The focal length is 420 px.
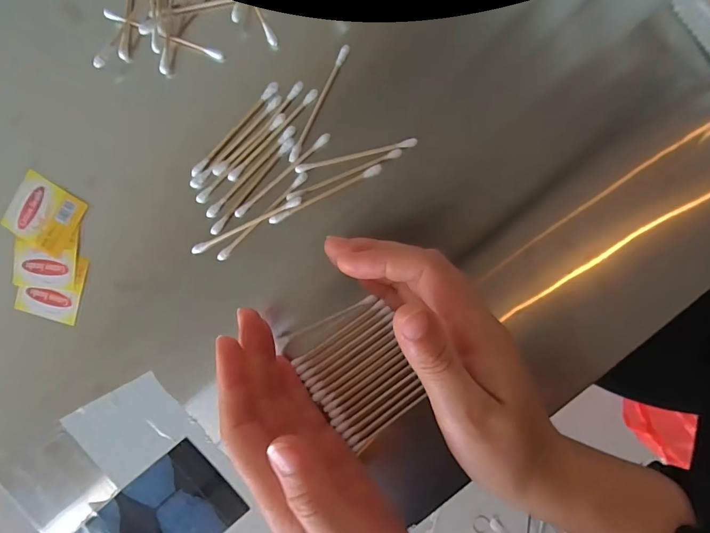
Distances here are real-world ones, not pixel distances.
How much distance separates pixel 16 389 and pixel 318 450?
0.652 ft

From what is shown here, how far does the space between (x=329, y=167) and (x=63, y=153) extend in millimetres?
163

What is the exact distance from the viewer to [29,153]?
0.25m

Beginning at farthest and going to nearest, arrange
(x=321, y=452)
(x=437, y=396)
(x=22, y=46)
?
1. (x=22, y=46)
2. (x=321, y=452)
3. (x=437, y=396)

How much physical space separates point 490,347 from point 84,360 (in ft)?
0.80

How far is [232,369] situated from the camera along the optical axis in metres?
0.21

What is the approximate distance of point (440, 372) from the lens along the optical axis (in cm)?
16.9

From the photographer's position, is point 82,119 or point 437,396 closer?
point 437,396

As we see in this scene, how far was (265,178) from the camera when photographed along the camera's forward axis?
249 mm

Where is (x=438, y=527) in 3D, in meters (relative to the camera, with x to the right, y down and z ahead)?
(0.148, 0.464, 0.736)

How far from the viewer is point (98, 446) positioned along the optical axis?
10.39 inches

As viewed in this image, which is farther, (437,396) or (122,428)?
(122,428)

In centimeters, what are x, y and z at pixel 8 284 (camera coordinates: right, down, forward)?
(-21.8, 1.2, 26.1)

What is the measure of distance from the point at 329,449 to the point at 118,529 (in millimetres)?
152

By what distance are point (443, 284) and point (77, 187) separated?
0.23 metres

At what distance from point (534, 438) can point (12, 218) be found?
1.035 feet

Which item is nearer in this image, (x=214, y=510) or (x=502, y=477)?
(x=502, y=477)

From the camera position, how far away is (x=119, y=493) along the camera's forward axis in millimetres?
264

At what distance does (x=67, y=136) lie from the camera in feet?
0.83

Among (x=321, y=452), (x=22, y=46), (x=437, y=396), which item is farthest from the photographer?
(x=22, y=46)

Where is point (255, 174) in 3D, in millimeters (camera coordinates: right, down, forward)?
(-60, -55, 248)

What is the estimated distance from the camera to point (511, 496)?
0.18 meters

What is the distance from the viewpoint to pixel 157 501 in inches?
10.27
